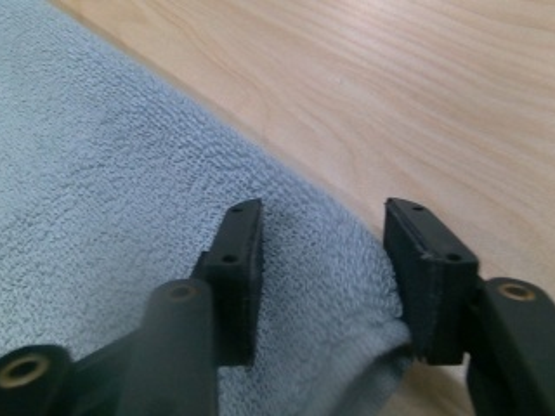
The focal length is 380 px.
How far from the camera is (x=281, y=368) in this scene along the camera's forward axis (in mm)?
90

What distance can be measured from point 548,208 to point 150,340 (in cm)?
11.6

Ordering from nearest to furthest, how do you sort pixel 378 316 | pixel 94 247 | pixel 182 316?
pixel 182 316, pixel 378 316, pixel 94 247

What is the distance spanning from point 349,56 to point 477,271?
0.367 feet

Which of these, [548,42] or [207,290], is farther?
[548,42]

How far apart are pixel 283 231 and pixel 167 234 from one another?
39 mm

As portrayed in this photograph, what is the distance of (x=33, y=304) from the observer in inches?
4.57

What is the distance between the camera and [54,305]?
4.48 inches

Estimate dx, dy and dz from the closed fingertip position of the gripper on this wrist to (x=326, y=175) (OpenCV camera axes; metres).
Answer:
(0.005, -0.018, 0.022)

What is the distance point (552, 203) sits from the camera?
11.1 cm

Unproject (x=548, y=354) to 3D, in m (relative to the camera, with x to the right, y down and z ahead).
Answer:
(0.038, 0.021, 0.051)

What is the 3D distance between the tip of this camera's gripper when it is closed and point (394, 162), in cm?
3.9

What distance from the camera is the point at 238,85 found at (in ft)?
0.53

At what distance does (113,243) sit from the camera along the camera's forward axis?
123 millimetres

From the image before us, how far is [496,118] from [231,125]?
0.10 meters

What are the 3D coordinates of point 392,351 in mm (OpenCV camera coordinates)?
(26, 32, 83)

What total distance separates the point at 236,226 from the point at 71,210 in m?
0.08

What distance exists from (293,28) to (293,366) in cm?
14.0

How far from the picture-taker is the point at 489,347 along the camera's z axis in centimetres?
6.2

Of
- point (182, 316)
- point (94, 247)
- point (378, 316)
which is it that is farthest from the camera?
point (94, 247)

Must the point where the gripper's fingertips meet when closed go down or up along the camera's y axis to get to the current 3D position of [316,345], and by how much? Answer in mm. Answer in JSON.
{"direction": "down", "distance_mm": 26}

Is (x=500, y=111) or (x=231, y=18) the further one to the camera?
(x=231, y=18)

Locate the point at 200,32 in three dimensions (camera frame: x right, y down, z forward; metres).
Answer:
(-0.036, -0.083, 0.179)

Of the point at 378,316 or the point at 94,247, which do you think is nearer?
the point at 378,316

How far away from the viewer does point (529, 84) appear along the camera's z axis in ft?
0.43

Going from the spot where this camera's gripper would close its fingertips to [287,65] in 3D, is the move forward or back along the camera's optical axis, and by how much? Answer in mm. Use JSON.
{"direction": "forward", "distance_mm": 45}

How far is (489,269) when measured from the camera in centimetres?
10.9
